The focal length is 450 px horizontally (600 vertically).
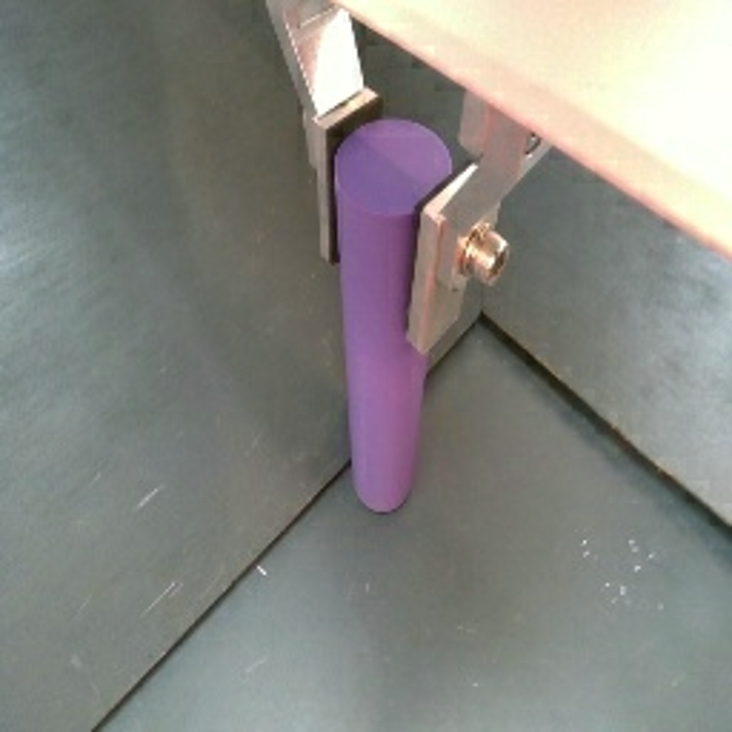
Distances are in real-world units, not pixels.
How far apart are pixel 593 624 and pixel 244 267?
0.209 metres

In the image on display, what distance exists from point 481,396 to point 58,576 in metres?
0.224

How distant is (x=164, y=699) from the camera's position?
0.201 meters

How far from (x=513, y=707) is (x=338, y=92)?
198 mm

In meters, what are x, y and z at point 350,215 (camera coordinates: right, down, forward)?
(-0.002, -0.032, 0.126)

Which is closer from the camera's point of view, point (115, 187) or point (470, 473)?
point (115, 187)

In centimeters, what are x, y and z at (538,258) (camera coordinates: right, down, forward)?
(11.0, -5.0, 27.1)

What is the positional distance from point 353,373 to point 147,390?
0.092m

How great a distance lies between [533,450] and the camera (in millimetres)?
253

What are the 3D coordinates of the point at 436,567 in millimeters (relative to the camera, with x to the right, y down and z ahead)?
(40, 75, 225)

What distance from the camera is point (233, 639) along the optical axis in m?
0.212

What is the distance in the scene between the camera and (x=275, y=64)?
0.220 meters

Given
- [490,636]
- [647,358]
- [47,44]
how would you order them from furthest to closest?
[647,358]
[490,636]
[47,44]

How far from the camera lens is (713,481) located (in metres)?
0.220

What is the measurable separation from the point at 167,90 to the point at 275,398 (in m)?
0.116

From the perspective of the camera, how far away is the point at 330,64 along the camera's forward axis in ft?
0.415

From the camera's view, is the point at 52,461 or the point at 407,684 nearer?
the point at 52,461

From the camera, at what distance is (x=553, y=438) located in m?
0.257

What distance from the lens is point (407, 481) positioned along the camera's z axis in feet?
0.748

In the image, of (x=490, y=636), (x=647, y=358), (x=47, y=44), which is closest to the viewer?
(x=47, y=44)

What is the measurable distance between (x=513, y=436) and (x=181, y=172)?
20.3cm

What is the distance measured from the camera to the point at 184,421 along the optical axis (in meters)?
0.204
